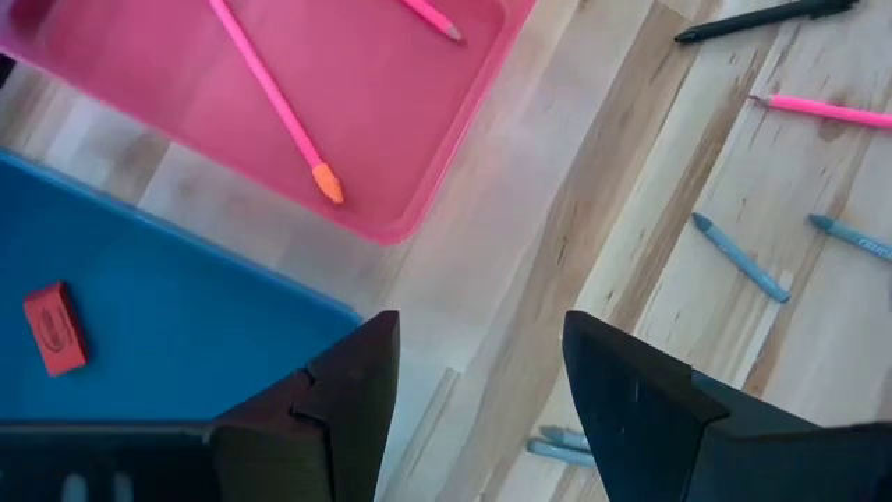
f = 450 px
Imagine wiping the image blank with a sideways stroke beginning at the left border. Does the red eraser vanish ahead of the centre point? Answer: yes
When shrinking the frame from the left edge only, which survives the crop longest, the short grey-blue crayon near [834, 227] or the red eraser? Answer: the short grey-blue crayon
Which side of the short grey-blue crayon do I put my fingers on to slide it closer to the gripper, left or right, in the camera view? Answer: right
